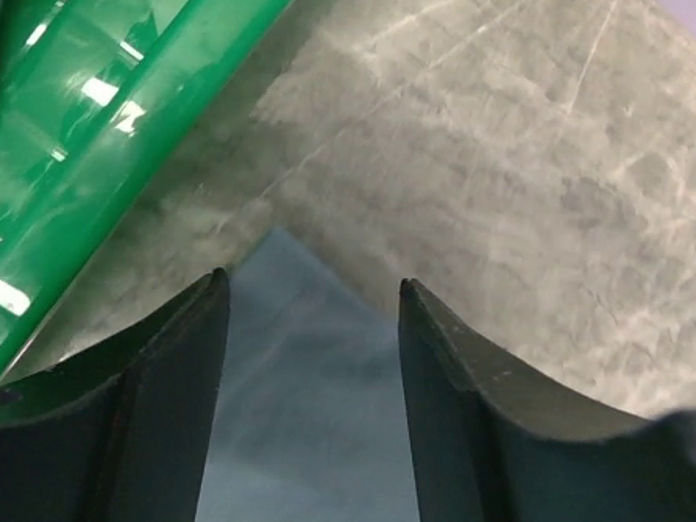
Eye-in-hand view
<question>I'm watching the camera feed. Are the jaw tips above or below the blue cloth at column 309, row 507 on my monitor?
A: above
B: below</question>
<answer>A</answer>
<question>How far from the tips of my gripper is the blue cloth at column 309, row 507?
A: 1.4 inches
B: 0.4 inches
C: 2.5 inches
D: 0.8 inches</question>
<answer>C</answer>
